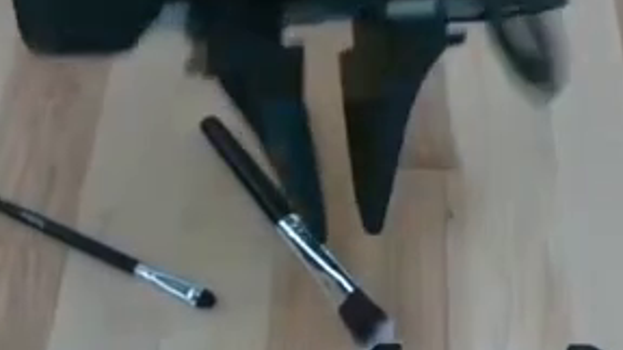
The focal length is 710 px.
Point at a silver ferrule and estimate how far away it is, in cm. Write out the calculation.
Location: (345, 286)
Edges: (283, 218), (349, 295)
Apparent size = √((349 - 283)² + (295 - 218)²) = 101 px
Actual size ≈ 4.6 cm
Distance from the camera = focal length · actual size / apparent size = 710 · 4.6 / 101 = 32.3 cm
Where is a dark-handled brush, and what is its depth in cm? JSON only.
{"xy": [163, 279], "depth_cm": 29.8}
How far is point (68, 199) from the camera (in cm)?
31.2
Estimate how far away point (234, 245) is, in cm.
31.0
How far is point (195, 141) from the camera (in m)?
0.330
